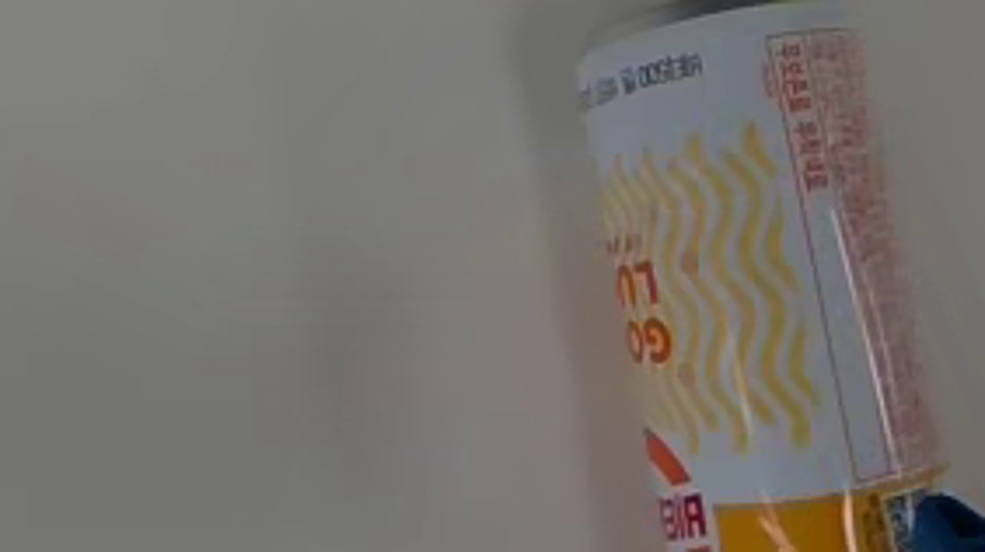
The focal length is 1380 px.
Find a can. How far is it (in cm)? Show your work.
Location: (787, 427)
Endpoints: (640, 409), (921, 354)
Size in pixels = sqrt((921 - 640)^2 + (409 - 354)^2) = 286 px
Real size ≈ 5.0 cm
Distance from the camera = focal length * real size / size in pixels = 1380 * 5.0 / 286 = 24.1 cm
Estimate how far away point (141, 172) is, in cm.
26.5
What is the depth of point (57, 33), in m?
0.27
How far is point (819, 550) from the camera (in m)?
0.23
